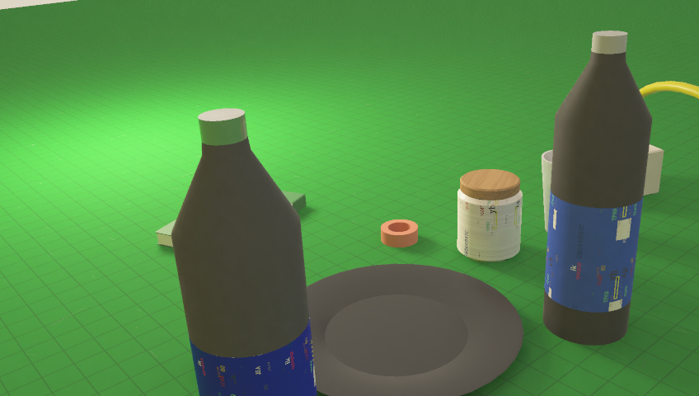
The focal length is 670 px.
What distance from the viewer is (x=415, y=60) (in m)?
2.101

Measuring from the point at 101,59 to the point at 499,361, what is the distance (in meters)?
2.172

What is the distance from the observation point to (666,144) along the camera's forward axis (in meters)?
1.251

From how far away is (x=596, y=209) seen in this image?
0.640 m

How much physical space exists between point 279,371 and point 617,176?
0.366 meters

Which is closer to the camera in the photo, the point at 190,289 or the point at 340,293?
the point at 190,289

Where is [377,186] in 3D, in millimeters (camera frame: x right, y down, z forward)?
(47, -20, 1144)

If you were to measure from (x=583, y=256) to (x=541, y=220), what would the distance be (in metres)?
0.322

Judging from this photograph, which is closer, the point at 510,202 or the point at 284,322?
the point at 284,322

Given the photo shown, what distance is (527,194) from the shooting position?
3.522 feet

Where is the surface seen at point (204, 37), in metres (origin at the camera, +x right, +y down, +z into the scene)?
(-0.604, -0.666, 2.794)

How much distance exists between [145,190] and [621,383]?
850 millimetres

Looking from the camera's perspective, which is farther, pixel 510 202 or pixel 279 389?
pixel 510 202

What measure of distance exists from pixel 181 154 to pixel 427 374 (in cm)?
85.8

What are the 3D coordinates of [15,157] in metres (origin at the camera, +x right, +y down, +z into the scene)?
(-0.700, -0.084, 1.409)

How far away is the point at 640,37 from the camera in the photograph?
223.8 cm

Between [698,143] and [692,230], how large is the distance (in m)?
0.393

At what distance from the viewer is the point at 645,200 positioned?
40.41 inches

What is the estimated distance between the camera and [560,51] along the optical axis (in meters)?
2.100

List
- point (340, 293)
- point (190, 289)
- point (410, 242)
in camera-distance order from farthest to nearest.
point (410, 242) → point (340, 293) → point (190, 289)

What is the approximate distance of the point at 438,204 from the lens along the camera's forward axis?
1058mm

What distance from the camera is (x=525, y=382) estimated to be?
0.649m

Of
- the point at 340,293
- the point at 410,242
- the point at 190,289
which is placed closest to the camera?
the point at 190,289
